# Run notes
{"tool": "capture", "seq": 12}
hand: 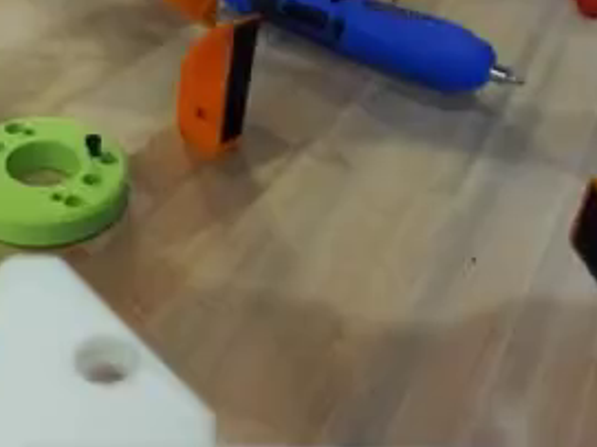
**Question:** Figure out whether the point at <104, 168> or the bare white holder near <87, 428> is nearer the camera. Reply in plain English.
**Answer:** Out of the bare white holder near <87, 428> and the point at <104, 168>, closest to the camera is the bare white holder near <87, 428>.

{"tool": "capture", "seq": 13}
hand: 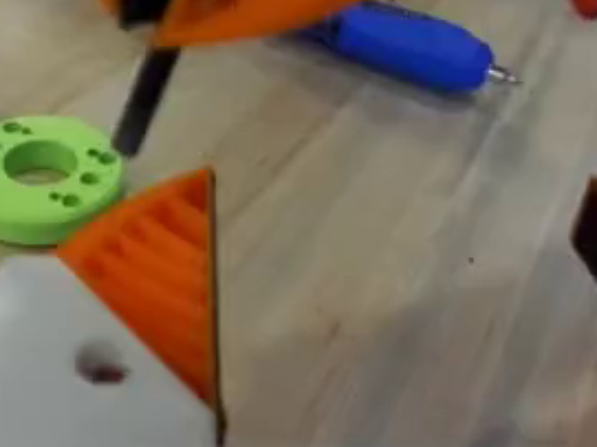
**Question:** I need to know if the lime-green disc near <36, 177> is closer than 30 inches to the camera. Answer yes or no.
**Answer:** Yes

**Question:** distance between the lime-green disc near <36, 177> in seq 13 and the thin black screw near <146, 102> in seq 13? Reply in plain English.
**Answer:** Straight-line distance, the lime-green disc near <36, 177> in seq 13 to the thin black screw near <146, 102> in seq 13: 11.8 inches.

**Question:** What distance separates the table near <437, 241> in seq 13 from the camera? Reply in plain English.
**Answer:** By my estimate, the table near <437, 241> in seq 13 is 17.6 inches from the camera.

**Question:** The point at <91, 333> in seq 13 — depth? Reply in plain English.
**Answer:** By my estimate, the point at <91, 333> in seq 13 is 4.5 inches from the camera.

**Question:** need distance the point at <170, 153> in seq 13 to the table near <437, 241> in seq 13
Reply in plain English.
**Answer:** The distance separating the point at <170, 153> in seq 13 and the table near <437, 241> in seq 13 is roughly 6.2 inches.

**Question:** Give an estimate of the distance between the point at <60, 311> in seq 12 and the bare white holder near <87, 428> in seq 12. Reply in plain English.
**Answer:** The distance of the point at <60, 311> in seq 12 from the bare white holder near <87, 428> in seq 12 is about 1.0 inches.

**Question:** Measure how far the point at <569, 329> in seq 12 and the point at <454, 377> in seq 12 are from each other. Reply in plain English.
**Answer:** A straight line from the point at <569, 329> in seq 12 to the point at <454, 377> in seq 12 would be 2.9 inches long.

